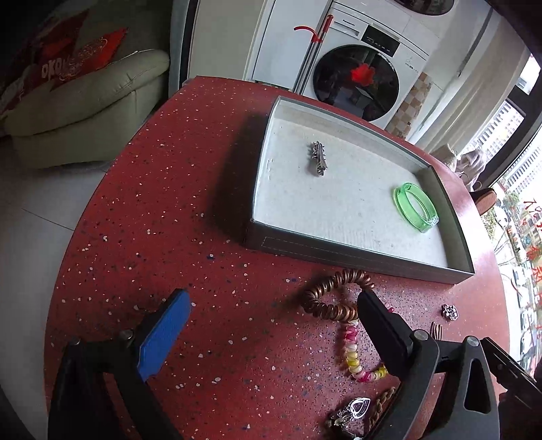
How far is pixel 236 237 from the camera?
162mm

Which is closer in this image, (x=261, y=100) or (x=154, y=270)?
(x=154, y=270)

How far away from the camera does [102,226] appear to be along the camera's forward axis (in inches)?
5.31

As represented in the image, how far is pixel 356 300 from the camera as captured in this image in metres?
0.160

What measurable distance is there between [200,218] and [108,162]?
104.2 cm

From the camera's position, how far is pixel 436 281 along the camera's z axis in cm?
19.2

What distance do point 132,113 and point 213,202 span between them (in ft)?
2.408

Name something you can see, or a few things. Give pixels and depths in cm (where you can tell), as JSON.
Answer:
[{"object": "washing machine", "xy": [359, 78], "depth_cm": 83.4}, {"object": "brown spiral tie", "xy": [334, 298]}, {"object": "silver heart pendant", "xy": [352, 408]}, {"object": "sofa", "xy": [85, 108]}]

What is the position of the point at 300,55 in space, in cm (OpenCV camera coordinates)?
(14.6, -93.2, 80.2)

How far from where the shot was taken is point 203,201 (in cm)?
17.1

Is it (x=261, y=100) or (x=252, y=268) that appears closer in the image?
(x=252, y=268)

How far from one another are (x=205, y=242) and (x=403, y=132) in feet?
4.849

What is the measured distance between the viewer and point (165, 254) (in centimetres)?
14.0

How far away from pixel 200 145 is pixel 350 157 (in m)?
0.192

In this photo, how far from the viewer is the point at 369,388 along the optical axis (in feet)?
0.394

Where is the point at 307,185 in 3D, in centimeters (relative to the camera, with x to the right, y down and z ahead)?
(3.5, -4.7, 20.6)

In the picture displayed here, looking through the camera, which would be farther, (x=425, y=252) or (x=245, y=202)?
(x=425, y=252)

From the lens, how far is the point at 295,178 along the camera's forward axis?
0.207m
